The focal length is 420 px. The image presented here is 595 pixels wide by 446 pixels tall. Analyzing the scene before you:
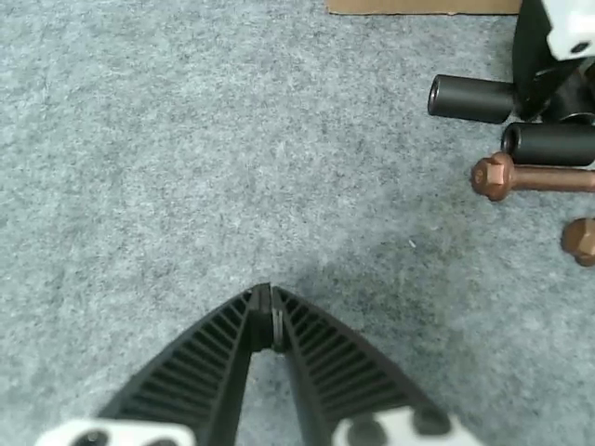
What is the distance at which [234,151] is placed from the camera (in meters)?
0.198

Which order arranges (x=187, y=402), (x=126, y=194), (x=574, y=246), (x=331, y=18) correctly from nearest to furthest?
(x=187, y=402)
(x=574, y=246)
(x=126, y=194)
(x=331, y=18)

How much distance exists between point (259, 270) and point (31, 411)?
10.0cm

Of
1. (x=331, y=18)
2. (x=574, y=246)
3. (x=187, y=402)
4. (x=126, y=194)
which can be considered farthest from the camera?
(x=331, y=18)

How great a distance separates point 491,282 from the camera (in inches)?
6.72

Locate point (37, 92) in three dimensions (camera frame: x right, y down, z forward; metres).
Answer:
(-0.133, -0.067, 0.217)

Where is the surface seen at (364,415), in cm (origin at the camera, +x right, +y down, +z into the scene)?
(1.3, 3.6, 7.9)

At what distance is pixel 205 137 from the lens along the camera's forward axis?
20.2 cm

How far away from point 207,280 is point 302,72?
0.384 ft

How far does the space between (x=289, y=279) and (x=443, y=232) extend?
0.069 m

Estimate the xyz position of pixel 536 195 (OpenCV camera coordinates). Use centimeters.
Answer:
(10.6, -1.2, 18.5)

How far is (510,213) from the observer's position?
18.2 cm

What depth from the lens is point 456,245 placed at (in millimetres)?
177

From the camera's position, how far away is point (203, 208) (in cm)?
18.7

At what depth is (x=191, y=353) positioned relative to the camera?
99 millimetres

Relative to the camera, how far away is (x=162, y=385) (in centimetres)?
8.9

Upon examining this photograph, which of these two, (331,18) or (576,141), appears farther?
(331,18)

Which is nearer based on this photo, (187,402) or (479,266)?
(187,402)

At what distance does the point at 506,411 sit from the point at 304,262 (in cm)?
9.2

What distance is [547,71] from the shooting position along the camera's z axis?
0.533 ft

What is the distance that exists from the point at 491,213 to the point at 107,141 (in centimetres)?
18.0

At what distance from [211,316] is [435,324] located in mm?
95

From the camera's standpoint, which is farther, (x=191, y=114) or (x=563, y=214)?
(x=191, y=114)
